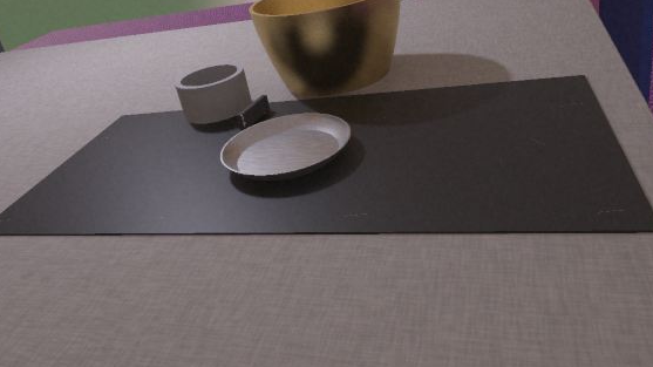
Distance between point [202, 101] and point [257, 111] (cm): 7.2
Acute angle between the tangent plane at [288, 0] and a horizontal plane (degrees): 84
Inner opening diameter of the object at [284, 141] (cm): 13.2
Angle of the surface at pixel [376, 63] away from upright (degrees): 18
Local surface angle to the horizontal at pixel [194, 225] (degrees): 0
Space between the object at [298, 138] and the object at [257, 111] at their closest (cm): 3.2
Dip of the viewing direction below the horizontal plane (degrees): 30
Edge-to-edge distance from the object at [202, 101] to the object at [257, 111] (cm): 2.9
